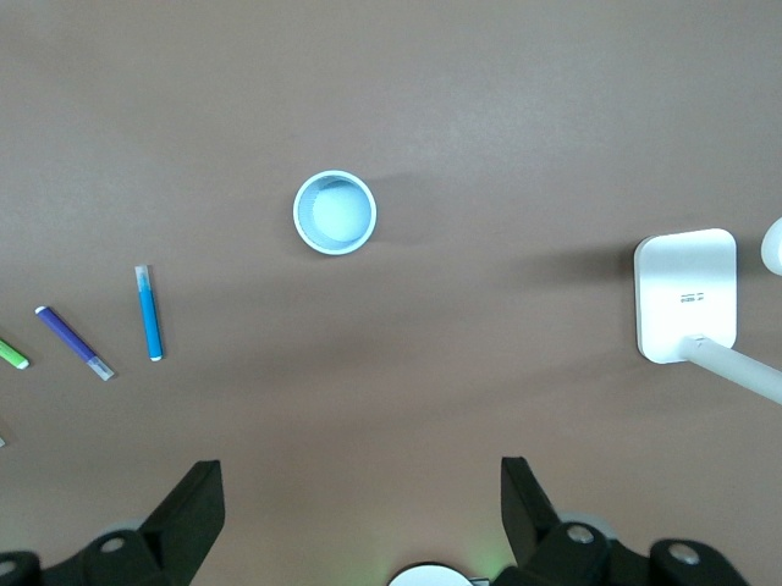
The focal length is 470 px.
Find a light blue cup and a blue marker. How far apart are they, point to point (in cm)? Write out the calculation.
Light blue cup: at (335, 210), depth ≈ 59.4 cm
Blue marker: at (142, 271), depth ≈ 62.6 cm
Gap across the image ≈ 27.2 cm
Depth gap = 62.6 − 59.4 = 3.2 cm
Straight-line distance = √(gap across the image² + depth gap²) = √(27.2² + 3.2²) = 27.4 cm
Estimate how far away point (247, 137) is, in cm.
58.9
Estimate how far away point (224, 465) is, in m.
0.688
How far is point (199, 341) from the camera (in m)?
0.648
